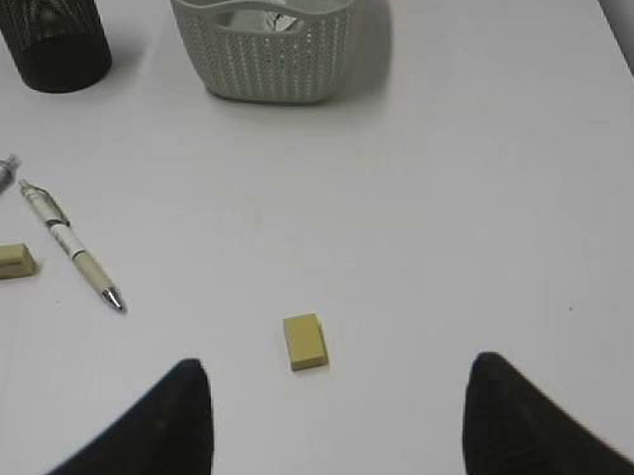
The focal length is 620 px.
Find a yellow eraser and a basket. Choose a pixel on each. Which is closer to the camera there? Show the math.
Yellow eraser: at (301, 330), depth ~ 38.0 cm
Basket: at (250, 62), depth ~ 48.8 cm
Depths: 38.0 < 48.8
Closer: yellow eraser
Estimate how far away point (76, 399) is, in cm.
36.2
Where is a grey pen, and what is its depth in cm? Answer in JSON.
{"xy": [42, 202], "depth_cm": 44.5}
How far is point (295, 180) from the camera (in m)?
0.47
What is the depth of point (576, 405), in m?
0.36
